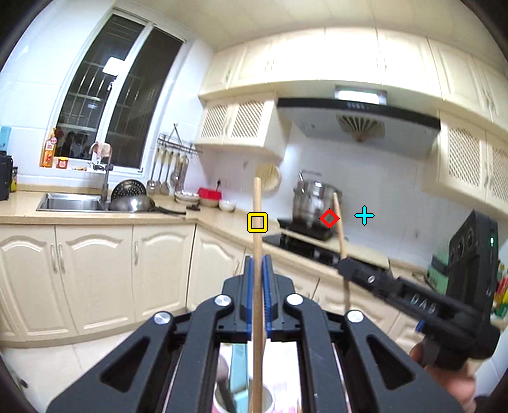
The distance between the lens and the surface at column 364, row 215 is 46.9 inches.
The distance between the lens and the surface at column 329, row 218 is 40.6 inches.
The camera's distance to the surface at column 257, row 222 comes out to 5.6 inches.
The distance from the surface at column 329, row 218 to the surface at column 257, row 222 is 38.5 inches.
